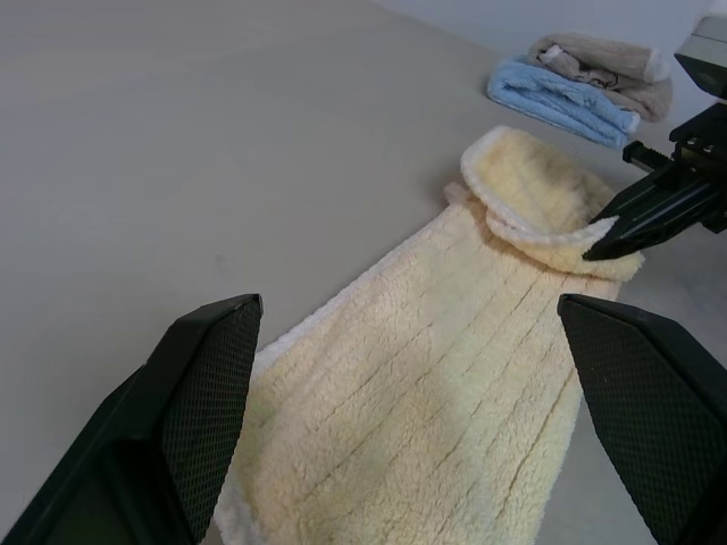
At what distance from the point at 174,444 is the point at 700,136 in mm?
297

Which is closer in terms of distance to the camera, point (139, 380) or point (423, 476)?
point (139, 380)

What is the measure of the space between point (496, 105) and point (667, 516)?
0.496m

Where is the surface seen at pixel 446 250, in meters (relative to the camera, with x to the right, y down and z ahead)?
(0.047, -0.013, 0.255)

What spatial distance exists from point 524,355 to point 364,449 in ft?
0.319

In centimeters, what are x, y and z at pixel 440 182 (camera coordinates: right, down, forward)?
(5.5, -6.6, 32.1)

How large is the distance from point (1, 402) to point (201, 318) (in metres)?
0.121

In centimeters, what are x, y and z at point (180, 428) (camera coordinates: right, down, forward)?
(-2.6, 2.2, 6.3)

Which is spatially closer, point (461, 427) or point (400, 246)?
point (461, 427)

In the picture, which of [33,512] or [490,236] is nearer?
[33,512]

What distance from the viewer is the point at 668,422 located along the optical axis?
67mm

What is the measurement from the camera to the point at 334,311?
0.659 feet

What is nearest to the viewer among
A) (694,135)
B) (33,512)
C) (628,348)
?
(33,512)

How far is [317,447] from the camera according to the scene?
15.5 centimetres

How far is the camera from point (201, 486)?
0.069 meters

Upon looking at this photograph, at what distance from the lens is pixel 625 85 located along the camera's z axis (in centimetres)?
49.8

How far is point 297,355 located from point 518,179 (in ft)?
0.704

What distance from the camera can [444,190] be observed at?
11.95 inches

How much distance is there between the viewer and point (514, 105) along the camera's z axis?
499 millimetres

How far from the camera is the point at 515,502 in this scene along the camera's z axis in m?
0.164

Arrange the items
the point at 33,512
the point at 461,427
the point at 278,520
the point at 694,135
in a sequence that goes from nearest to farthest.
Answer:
1. the point at 33,512
2. the point at 278,520
3. the point at 461,427
4. the point at 694,135

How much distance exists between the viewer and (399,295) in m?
0.219

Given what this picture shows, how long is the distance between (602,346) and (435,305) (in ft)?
0.439
